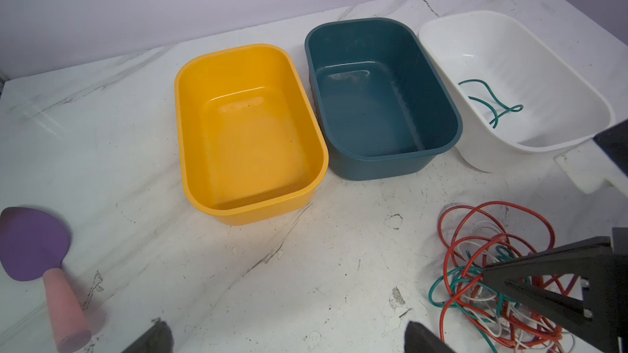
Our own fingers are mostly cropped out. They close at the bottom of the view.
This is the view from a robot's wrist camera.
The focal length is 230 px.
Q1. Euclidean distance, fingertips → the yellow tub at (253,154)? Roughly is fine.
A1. The Euclidean distance from the gripper fingertips to the yellow tub at (253,154) is 28 centimeters.

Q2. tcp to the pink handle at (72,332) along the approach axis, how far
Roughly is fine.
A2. Only counting the approach direction, the pink handle is forward of the fingertip plane by 9 centimeters.

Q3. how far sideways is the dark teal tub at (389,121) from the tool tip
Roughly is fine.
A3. Lining my fingers up with the dark teal tub at (389,121) takes a sideways move of 16 centimeters right.

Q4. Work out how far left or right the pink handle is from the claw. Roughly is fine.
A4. Measured sideways from the fingers, the position of the pink handle is 21 centimeters left.

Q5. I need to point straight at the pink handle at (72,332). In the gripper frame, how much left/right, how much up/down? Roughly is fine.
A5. The in-plane displacement from the gripper axis to the pink handle at (72,332) amounts to 21 centimeters left and 11 centimeters down.

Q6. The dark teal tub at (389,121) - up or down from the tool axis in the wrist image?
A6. Seen from the hand camera, aiming at the dark teal tub at (389,121) calls for a shift up.

